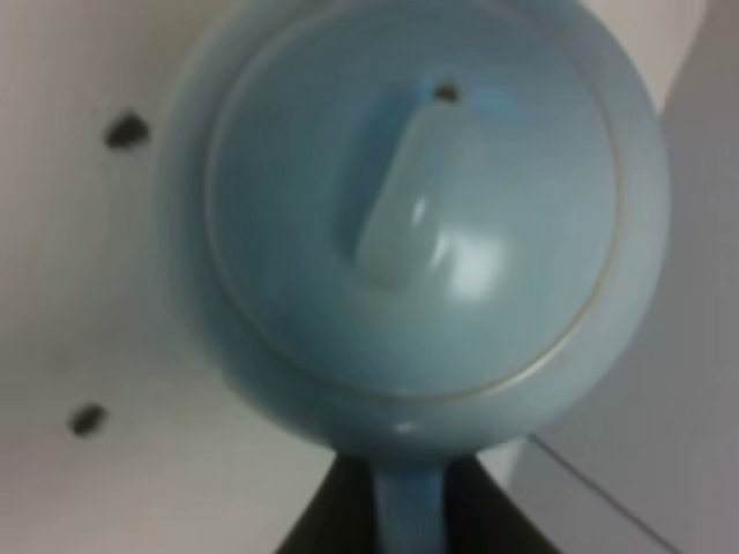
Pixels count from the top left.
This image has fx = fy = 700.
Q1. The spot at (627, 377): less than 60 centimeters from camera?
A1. yep

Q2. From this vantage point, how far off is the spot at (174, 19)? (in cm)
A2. about 17.8 centimeters

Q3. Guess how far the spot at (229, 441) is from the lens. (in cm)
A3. about 25.7 centimeters

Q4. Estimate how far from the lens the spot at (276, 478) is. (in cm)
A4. about 27.8 centimeters

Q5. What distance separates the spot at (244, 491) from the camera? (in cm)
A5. about 27.2 centimeters

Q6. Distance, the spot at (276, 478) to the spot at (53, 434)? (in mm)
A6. about 91 millimeters

